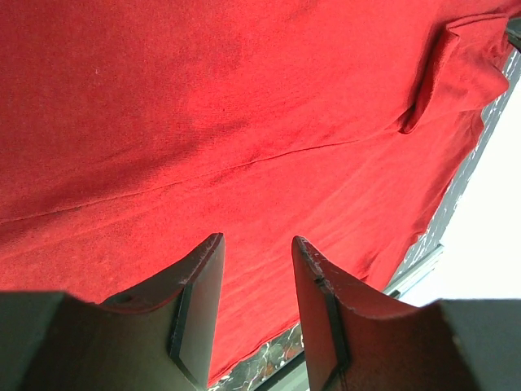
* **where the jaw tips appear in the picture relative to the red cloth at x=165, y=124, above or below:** Below.
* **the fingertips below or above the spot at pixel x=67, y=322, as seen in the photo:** Above.
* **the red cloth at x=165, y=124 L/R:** Left.
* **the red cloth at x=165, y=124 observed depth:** 16.6 centimeters.
